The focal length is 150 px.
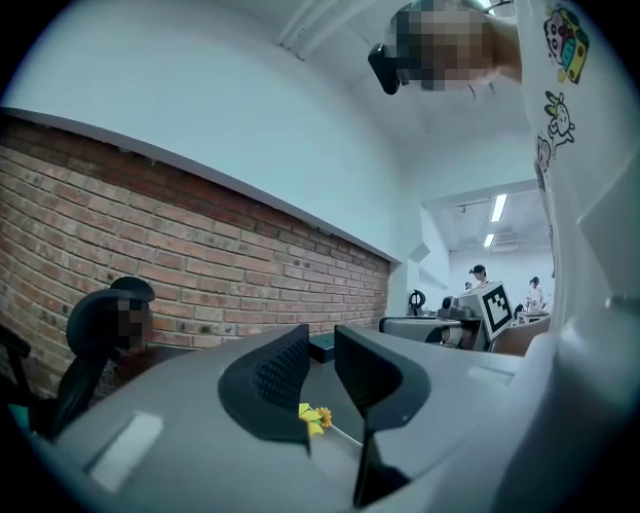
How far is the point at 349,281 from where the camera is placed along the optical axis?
3.492ft

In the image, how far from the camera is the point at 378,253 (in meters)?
1.183

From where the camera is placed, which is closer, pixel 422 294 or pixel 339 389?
pixel 339 389

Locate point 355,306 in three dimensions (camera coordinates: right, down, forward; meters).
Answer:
(0.266, 0.376, 1.102)

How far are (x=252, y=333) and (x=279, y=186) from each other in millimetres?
637

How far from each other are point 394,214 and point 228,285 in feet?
4.705

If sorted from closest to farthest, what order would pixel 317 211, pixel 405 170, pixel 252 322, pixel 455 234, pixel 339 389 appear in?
pixel 339 389, pixel 252 322, pixel 317 211, pixel 405 170, pixel 455 234

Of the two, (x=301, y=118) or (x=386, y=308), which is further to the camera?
(x=386, y=308)

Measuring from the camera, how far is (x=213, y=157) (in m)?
0.411

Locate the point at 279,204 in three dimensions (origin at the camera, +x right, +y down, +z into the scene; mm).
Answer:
(-171, -223, 626)

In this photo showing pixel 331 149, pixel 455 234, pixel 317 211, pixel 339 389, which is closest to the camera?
pixel 339 389

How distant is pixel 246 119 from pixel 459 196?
189.2 cm

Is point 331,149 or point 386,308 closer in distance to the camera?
point 331,149

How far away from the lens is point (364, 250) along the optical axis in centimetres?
119.8

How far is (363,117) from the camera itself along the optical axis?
1.110 m

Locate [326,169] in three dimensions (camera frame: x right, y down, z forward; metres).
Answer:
(0.032, -0.474, 0.767)

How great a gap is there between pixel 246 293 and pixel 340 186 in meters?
0.744

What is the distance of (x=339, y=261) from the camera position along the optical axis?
100.2 centimetres

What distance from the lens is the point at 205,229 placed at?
0.513 metres

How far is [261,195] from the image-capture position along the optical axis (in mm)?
576

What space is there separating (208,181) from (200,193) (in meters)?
0.061

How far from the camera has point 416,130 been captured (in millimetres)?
1338

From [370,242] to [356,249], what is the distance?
0.142m
